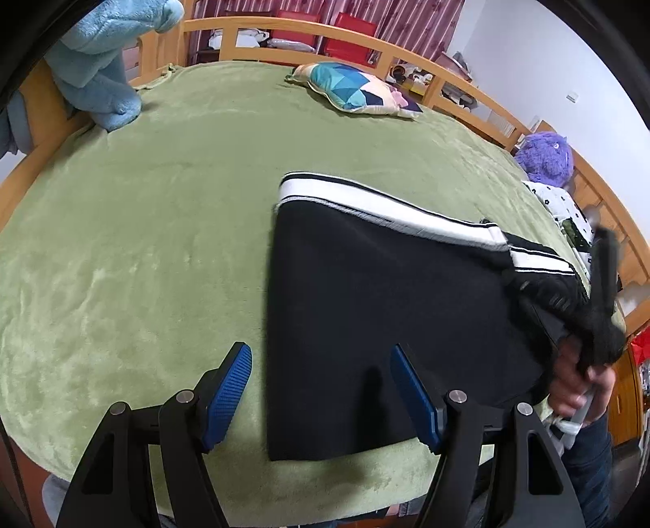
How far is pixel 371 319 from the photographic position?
0.189 meters

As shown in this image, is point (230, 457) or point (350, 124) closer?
point (230, 457)

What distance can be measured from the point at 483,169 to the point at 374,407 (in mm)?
828

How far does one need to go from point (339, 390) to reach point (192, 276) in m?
0.149

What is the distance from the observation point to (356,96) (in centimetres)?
49.7

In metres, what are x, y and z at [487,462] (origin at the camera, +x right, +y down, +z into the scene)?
(0.162, 0.177, 0.156)

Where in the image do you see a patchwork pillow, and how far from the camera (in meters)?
[358, 89], 0.498 meters

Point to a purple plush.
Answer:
[546, 156]

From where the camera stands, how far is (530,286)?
24.3 centimetres

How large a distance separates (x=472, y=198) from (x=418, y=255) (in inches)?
13.51

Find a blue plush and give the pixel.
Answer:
(97, 68)

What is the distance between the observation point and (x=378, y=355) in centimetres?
17.6

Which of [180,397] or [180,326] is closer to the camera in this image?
[180,397]

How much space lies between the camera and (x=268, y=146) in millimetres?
345

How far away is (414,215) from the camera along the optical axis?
0.242 m

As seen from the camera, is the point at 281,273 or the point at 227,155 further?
the point at 227,155

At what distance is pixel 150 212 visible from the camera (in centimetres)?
21.9

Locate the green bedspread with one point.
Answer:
[142, 243]

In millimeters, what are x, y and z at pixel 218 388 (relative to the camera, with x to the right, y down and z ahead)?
(-38, 39, 80)

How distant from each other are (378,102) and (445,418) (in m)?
0.713

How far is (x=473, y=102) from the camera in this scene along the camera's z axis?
4.994 feet

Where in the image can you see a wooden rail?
(325, 34)
